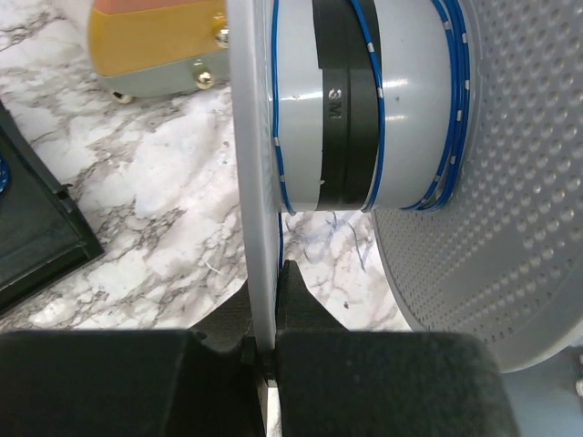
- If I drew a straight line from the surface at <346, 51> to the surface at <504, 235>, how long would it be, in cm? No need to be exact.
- about 7 cm
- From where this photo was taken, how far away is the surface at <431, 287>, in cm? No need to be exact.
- about 14 cm
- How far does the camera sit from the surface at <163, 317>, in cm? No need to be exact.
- about 39 cm
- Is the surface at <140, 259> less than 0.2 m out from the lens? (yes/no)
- no
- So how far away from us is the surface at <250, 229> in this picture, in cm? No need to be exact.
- about 7 cm
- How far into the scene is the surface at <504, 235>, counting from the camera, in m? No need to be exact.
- about 0.10 m
